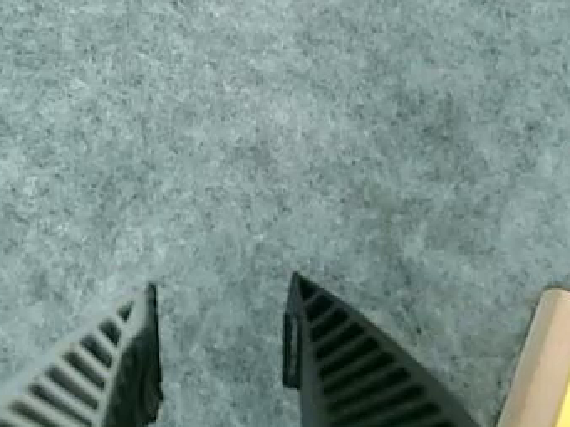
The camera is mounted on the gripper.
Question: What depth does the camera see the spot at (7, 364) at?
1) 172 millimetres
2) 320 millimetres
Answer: 1

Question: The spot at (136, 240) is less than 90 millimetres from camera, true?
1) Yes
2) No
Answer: 2

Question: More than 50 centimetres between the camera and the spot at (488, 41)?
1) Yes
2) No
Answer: 2

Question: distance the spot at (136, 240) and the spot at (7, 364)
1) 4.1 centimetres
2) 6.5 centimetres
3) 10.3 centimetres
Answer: 1

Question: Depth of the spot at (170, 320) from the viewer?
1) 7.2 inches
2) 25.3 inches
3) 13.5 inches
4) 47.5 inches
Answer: 1

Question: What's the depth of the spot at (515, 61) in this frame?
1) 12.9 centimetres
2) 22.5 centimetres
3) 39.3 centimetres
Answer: 2

